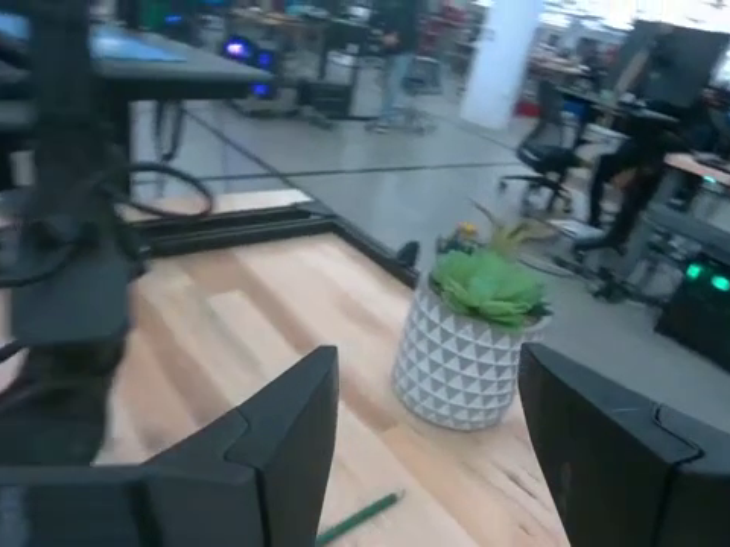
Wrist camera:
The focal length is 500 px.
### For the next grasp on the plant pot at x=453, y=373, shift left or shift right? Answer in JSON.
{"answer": "right"}

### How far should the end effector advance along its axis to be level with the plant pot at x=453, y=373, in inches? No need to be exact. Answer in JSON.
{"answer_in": 12}

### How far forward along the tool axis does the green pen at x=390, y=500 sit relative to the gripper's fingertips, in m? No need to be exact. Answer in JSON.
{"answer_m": 0.21}

